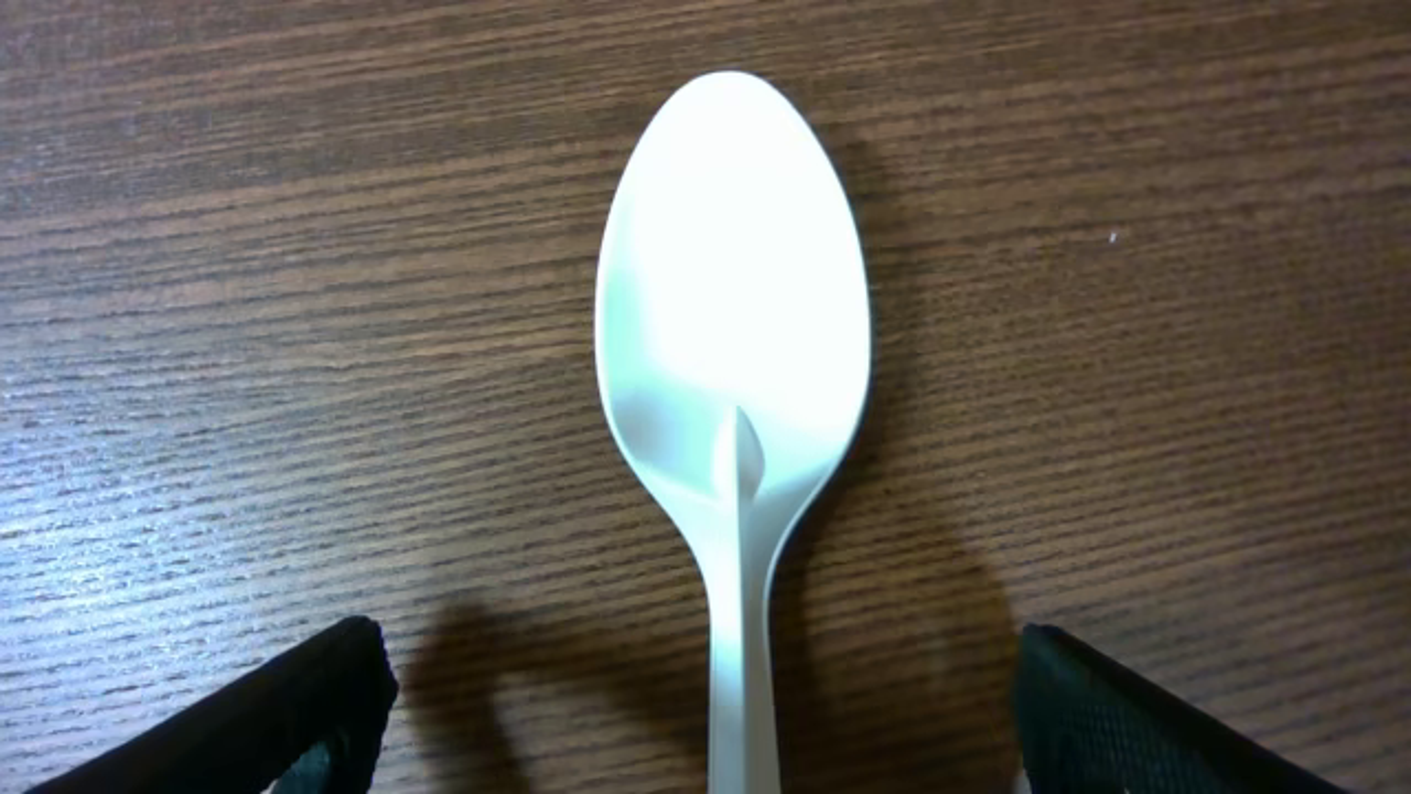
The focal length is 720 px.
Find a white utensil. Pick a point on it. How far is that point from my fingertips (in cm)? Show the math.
Where the fingertips would meet: pixel (697, 657), depth ≈ 9.5 cm
White utensil: pixel (733, 279), depth ≈ 9.8 cm
Forward = object depth - fingertip depth = 9.8 - 9.5 = 0.3 cm
Right of the fingertips ≈ 0.5 cm
Down from the fingertips ≈ -5.1 cm
Total distance = √(forward² + right² + down²) = √(0.3² + 0.5² + (-5.1)²) = 5.1 cm
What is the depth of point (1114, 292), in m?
0.11
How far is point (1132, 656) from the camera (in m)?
0.10
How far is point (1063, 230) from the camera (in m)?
0.11
